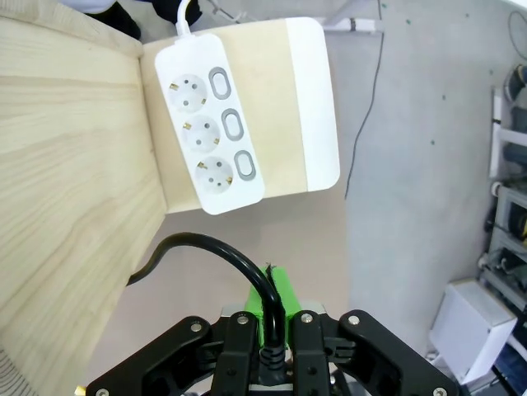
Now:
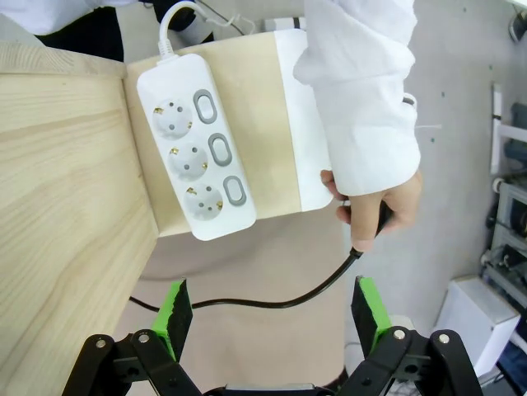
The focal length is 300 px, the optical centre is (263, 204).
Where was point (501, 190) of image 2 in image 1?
[500, 194]
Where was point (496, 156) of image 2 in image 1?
[495, 160]
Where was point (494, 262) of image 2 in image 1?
[491, 265]
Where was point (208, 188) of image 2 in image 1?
[219, 163]
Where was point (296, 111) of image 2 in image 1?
[304, 94]
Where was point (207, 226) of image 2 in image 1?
[216, 199]
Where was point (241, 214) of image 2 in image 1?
[250, 188]
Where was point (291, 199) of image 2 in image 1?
[298, 178]
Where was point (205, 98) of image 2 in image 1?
[220, 75]
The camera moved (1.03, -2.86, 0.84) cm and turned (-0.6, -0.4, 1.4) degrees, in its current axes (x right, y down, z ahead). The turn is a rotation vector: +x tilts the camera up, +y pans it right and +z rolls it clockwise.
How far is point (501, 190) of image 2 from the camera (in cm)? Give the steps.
Same point in image 1: (500, 194)
Lens distortion: too large to triangulate
Depth ≈ 133.9 cm
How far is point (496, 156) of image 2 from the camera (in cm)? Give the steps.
Same point in image 1: (495, 160)
Lens distortion: too large to triangulate
Depth ≈ 133.2 cm
